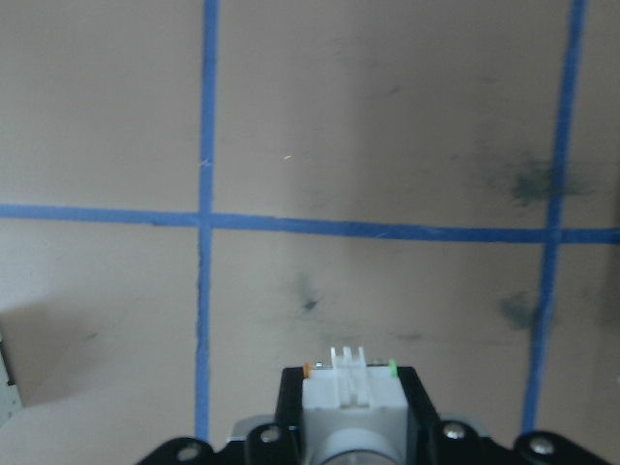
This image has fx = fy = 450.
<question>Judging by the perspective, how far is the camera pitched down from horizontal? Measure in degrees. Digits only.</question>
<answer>81</answer>
